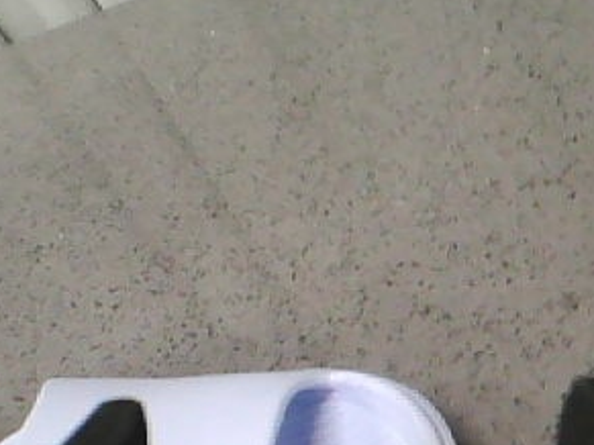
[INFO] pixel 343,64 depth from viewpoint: 49.1 centimetres.
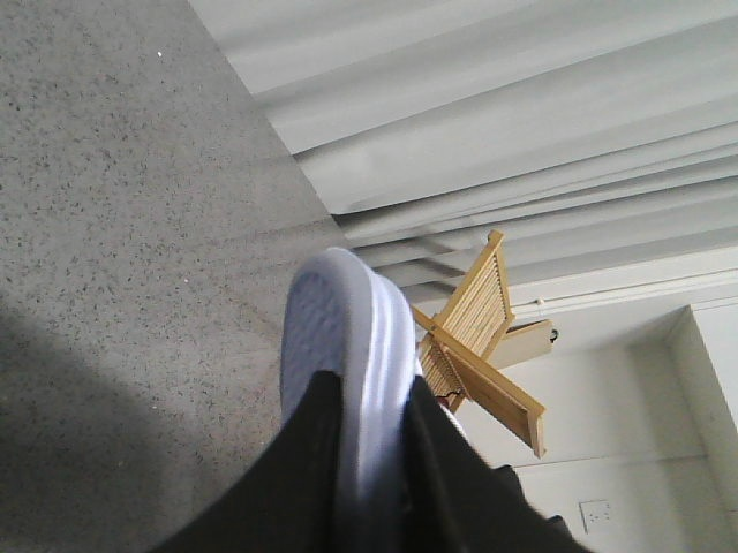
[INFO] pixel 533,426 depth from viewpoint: 90.7 centimetres.
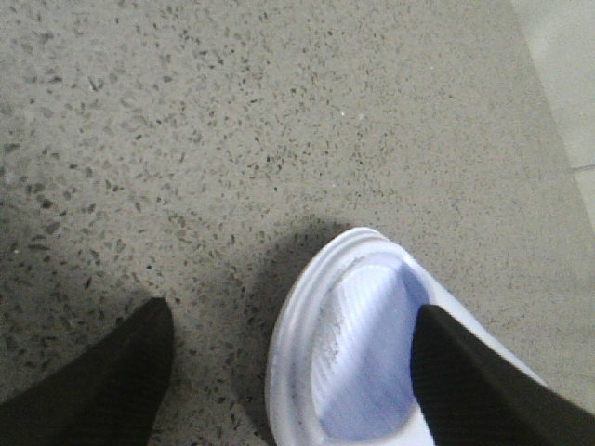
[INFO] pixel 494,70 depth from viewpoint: 35.0 centimetres.
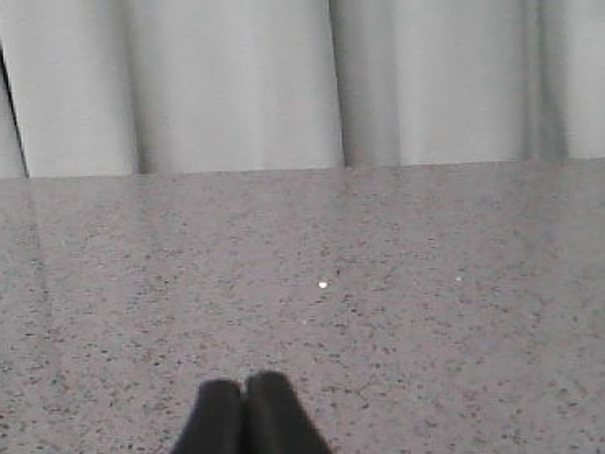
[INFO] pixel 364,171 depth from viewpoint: 62.6 centimetres.
